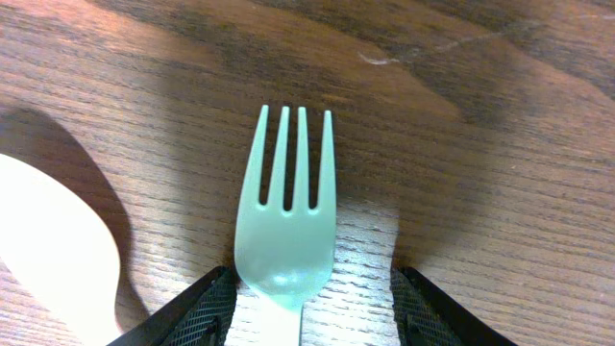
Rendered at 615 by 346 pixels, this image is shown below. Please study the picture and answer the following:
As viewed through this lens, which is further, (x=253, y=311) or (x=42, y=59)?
(x=253, y=311)

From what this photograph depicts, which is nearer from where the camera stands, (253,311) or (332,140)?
(332,140)

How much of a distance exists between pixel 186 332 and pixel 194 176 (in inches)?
1.53

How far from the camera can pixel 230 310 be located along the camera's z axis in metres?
0.096

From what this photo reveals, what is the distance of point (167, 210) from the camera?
90mm

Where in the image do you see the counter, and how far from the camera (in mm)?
(500, 144), 81 mm

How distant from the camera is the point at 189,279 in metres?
0.098

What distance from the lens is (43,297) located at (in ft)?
0.294

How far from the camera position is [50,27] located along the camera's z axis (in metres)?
0.073

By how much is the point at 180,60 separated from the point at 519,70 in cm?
8.2

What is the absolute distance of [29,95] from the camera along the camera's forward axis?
0.258 feet

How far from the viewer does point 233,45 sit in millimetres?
73

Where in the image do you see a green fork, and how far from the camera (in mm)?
(285, 231), 78 mm

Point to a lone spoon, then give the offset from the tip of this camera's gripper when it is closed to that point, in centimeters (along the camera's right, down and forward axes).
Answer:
(53, 250), offset (-6.9, -1.3, -1.1)

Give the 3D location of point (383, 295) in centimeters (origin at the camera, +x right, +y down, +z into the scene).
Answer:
(2.4, 3.9, 9.9)

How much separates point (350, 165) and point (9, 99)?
89 mm

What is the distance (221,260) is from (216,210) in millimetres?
17

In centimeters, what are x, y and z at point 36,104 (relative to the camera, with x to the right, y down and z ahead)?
(-7.0, -1.8, 7.9)

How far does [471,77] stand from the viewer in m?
0.075
